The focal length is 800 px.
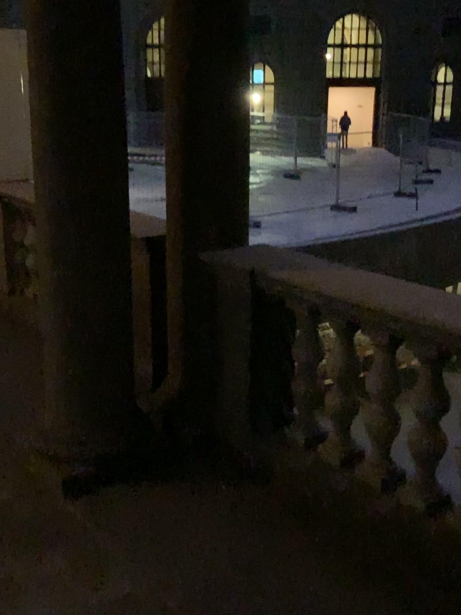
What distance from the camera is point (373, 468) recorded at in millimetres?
3148

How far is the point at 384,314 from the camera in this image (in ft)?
9.52

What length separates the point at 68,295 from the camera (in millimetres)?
3445

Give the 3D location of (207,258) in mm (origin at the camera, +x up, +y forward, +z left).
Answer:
(234, 3778, 107)

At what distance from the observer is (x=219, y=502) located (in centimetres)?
346

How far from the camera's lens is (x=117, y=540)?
3.19 meters

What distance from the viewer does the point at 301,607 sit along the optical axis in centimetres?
279

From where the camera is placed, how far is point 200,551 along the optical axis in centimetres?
311

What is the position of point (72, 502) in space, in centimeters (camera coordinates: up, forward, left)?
(-84, 346, 68)

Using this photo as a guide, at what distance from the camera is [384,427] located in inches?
121

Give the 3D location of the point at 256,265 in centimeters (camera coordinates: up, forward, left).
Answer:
(18, 345, -11)

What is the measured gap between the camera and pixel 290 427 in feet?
11.6
